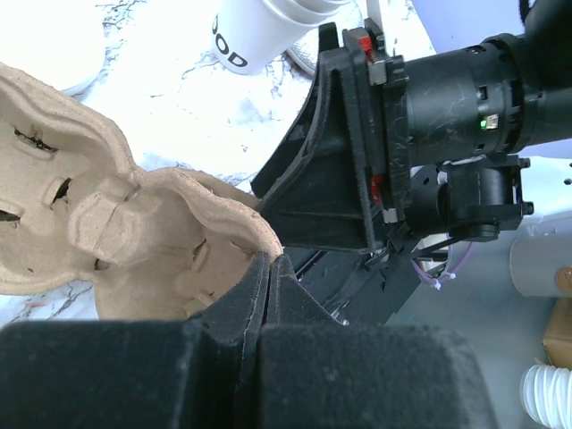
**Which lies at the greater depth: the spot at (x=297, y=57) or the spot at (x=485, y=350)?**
The spot at (x=485, y=350).

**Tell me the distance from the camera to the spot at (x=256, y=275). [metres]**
0.115 m.

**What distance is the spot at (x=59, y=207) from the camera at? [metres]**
0.215 m.

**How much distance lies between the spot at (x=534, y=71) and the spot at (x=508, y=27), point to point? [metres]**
0.499 m.

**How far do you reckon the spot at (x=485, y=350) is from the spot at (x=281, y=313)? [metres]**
0.569 m.

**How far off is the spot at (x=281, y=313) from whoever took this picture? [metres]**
0.084 m.

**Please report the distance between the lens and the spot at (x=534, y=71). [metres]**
0.153 m.

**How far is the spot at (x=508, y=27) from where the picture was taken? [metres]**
0.532 m.

